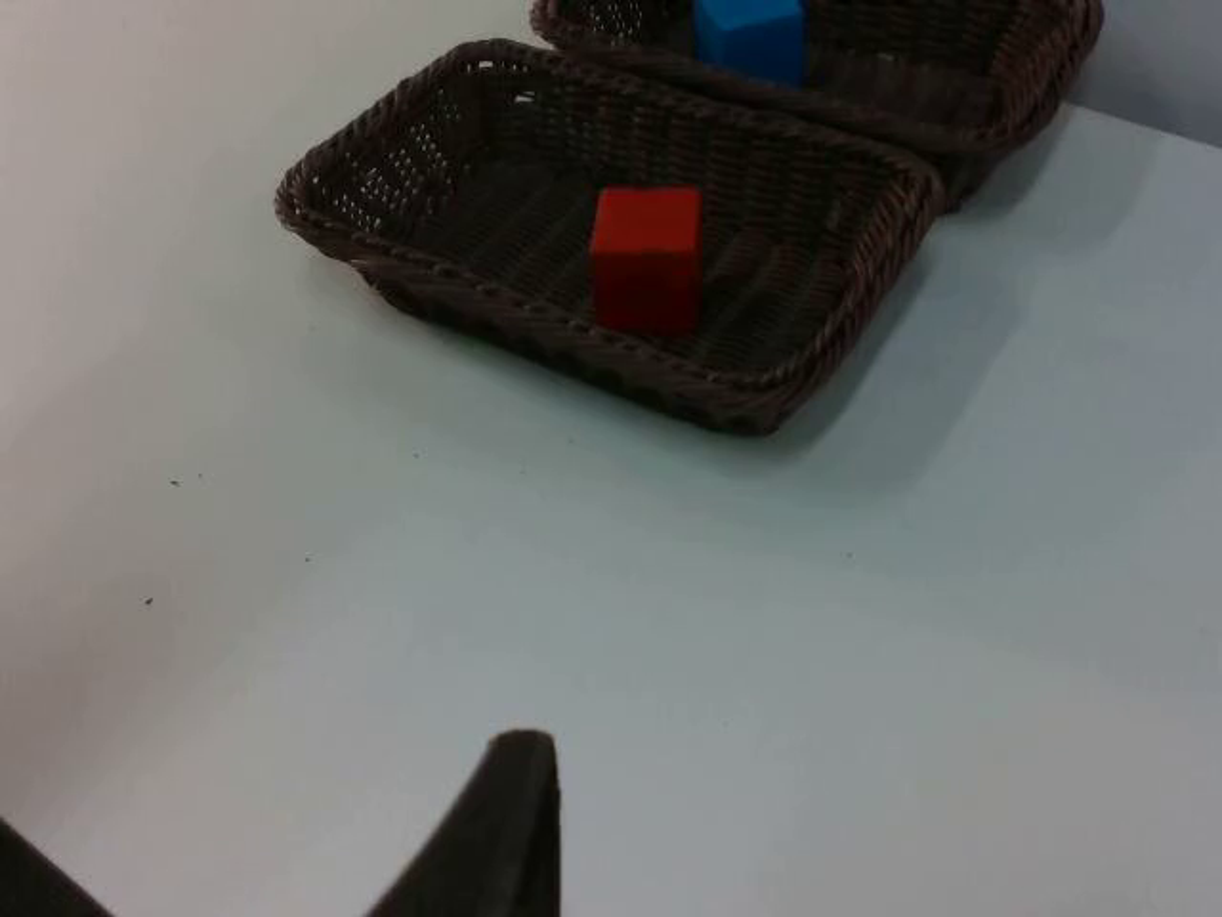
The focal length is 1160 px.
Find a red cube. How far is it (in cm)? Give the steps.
Location: (644, 256)
Endpoints: (590, 262), (701, 262)
Apparent size = 701 - 590 = 111 px
Real size ≈ 5.1 cm
Distance = focal length * real size / apparent size = 1160 * 5.1 / 111 = 53.3 cm
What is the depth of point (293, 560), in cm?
49.8
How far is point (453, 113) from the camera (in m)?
0.647
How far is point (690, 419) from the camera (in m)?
0.533
